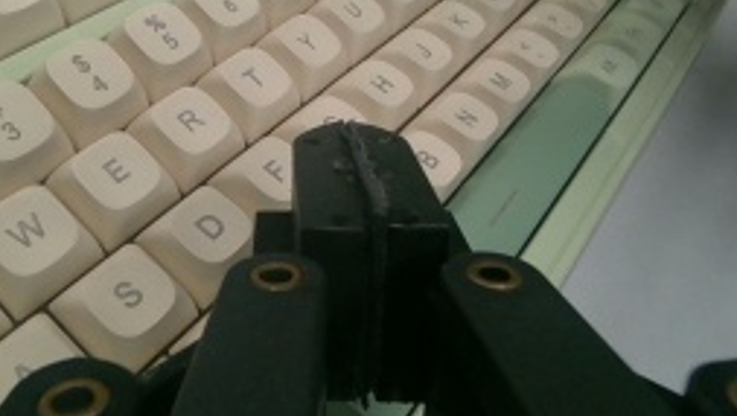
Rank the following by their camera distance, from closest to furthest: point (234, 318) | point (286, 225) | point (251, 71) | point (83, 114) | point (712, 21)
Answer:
point (234, 318) < point (286, 225) < point (83, 114) < point (251, 71) < point (712, 21)

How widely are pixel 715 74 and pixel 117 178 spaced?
23.9cm

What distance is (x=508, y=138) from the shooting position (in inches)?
6.21

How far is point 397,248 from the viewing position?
0.257 feet

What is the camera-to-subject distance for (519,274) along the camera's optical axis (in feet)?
0.251

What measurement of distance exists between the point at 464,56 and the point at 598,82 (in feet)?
0.126

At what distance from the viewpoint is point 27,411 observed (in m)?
0.053

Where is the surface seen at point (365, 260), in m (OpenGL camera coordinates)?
(-0.001, -0.006, -0.079)

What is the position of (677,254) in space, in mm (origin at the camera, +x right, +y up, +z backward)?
(89, -13, -199)

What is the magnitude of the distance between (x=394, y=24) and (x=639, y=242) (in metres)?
0.097

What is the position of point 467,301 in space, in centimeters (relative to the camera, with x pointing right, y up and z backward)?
(1.0, -1.0, -7.1)

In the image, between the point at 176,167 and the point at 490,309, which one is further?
the point at 176,167

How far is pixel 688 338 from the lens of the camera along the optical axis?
183 millimetres

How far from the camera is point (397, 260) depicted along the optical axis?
0.258 feet

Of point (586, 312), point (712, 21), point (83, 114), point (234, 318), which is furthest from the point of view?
point (712, 21)

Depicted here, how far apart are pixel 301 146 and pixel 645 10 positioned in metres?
0.152

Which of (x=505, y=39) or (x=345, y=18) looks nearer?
(x=345, y=18)

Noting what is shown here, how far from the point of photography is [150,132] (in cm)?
11.5

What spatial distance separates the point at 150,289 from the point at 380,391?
42 millimetres

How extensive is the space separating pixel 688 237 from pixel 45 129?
0.603 ft

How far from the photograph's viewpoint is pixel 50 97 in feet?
0.356

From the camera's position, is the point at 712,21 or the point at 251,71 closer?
the point at 251,71

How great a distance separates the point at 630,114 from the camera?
0.600 feet
